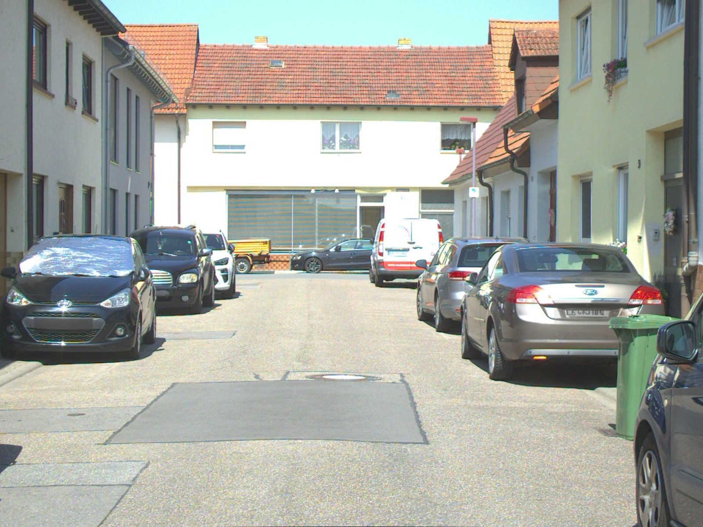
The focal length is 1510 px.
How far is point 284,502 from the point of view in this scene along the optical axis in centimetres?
837

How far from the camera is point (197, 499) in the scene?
28.1 ft

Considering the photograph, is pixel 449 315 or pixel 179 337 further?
pixel 449 315

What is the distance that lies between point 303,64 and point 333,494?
54.2m

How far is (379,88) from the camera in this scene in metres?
60.1

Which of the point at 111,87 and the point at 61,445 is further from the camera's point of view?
the point at 111,87

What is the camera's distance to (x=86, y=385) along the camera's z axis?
15112 mm

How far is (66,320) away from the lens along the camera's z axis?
1748 centimetres

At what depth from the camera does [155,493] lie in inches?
350

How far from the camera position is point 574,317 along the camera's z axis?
1467 cm

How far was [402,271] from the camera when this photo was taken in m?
40.8

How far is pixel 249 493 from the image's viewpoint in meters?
8.74

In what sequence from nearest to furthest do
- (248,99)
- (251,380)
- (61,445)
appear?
(61,445), (251,380), (248,99)

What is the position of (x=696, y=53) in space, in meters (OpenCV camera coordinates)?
(4.40, -2.67, 19.25)

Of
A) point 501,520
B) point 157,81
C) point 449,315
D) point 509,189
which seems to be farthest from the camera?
point 157,81

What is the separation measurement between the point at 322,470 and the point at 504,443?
75.4 inches

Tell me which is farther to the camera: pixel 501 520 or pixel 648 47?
pixel 648 47

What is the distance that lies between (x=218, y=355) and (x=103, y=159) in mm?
16235

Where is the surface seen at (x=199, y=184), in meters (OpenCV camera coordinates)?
(-5.98, -3.10, 59.31)

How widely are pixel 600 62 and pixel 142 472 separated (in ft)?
63.8

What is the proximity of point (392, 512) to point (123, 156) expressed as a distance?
2905 cm

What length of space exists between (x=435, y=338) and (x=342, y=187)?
38.2 meters

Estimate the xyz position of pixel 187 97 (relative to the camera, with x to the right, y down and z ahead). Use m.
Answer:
(-5.29, -5.34, 48.61)
